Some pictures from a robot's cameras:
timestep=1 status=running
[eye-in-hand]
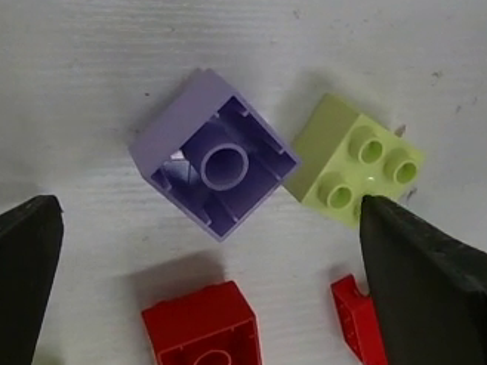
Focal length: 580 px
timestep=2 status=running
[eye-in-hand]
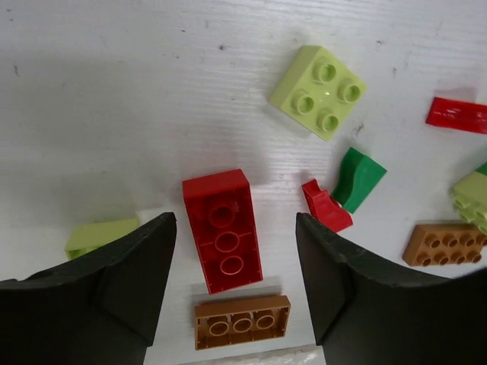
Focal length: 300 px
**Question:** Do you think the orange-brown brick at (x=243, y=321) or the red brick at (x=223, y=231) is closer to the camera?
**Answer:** The red brick.

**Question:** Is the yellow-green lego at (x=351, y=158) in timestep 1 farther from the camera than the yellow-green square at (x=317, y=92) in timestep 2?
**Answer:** Yes.

